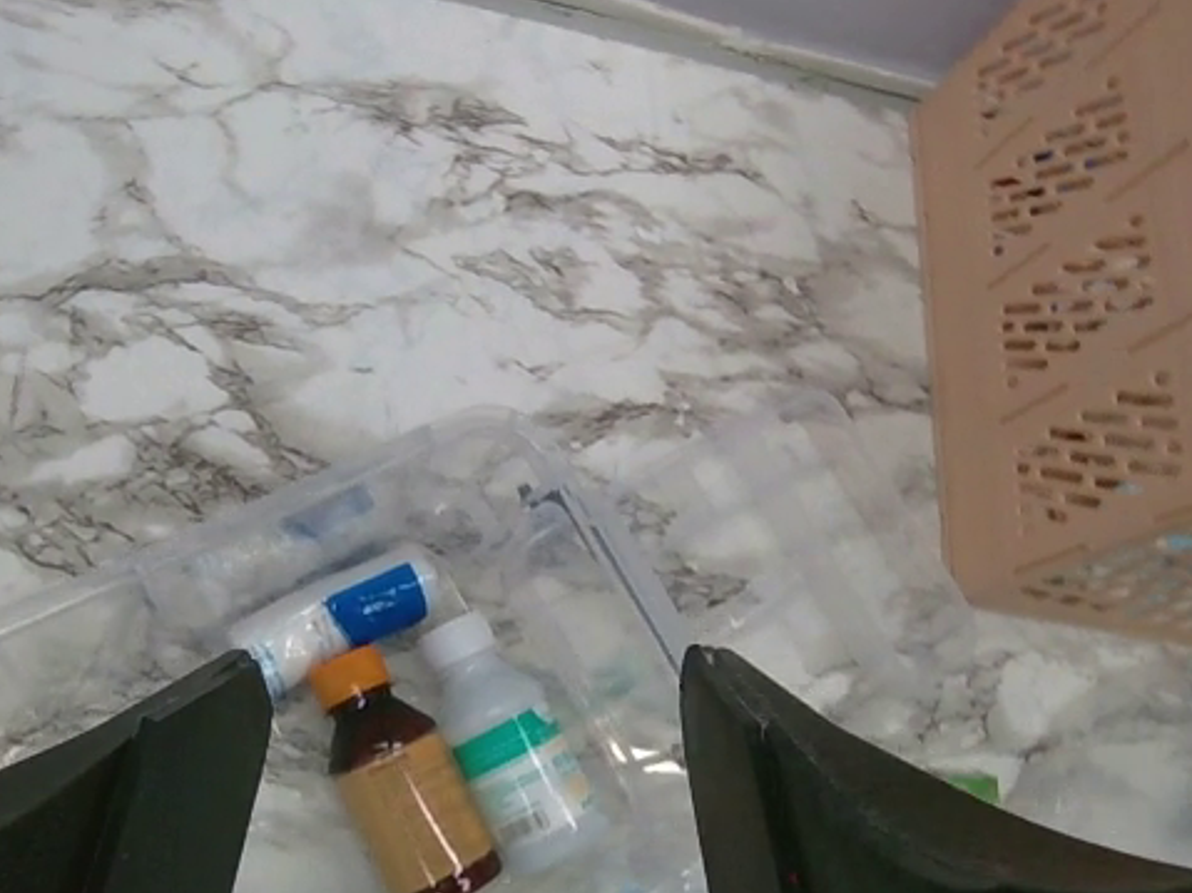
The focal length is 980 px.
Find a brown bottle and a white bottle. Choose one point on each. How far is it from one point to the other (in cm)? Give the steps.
Brown bottle: pixel (391, 764), depth ≈ 34.9 cm
White bottle: pixel (513, 752), depth ≈ 36.4 cm
Gap across the image ≈ 4.4 cm
Depth gap = 36.4 - 34.9 = 1.5 cm
Distance = √(gap across the image² + depth gap²) = √(4.4² + 1.5²) = 4.6 cm
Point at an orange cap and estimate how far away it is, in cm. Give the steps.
Pixel: (357, 670)
Opposite edges: (314, 692), (382, 661)
Apparent size = √((382 - 314)² + (692 - 661)²) = 75 px
True size ≈ 2.8 cm
Distance = focal length × true size / apparent size = 980 × 2.8 / 75 = 36.6 cm
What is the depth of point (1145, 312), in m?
0.416
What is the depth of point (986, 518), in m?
0.488
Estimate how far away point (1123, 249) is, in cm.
43.2
